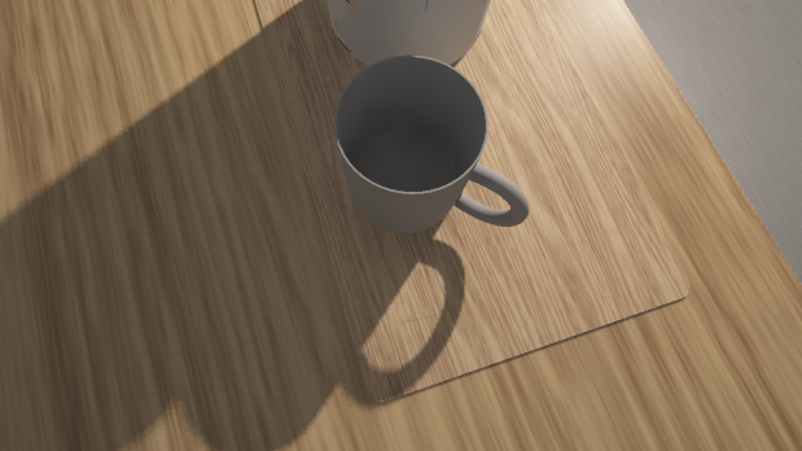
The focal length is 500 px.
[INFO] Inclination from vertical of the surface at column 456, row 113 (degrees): 1
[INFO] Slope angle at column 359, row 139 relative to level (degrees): 87
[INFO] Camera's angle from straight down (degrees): 15
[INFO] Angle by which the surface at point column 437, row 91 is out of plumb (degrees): 1
